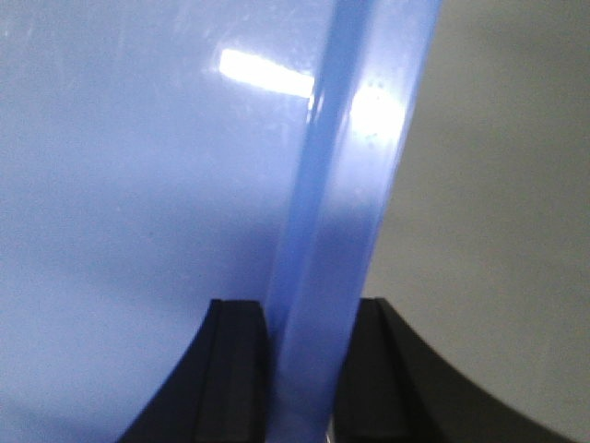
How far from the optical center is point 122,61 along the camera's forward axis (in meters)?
0.133

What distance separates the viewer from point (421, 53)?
0.299ft

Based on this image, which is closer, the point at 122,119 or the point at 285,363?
the point at 285,363

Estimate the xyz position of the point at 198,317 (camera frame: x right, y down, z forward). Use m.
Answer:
(-0.031, 0.036, 0.147)

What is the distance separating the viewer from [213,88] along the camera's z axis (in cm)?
13.2

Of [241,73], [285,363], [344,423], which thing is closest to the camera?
[344,423]

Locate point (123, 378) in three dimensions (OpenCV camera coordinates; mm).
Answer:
(-57, 58, 153)

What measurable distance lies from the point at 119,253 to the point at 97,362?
1.52 inches

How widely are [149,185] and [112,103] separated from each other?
0.026 metres

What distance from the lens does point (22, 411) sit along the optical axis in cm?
15.5

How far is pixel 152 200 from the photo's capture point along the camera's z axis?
0.141 meters

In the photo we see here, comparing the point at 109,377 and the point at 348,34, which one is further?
the point at 109,377

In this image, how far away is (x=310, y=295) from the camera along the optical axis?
93 millimetres

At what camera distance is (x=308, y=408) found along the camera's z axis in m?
0.094

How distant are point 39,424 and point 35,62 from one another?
11.9 centimetres

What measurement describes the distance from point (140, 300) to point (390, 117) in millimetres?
100

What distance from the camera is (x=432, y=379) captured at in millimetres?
75

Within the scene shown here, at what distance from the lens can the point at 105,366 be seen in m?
0.151

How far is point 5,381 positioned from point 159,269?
0.215 ft

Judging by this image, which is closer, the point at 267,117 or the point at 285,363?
the point at 285,363

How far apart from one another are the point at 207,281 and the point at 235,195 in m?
0.030

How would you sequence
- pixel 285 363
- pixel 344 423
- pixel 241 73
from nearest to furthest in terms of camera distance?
pixel 344 423, pixel 285 363, pixel 241 73

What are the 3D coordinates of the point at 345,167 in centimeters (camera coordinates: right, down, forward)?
(1.1, -0.8, 9.7)
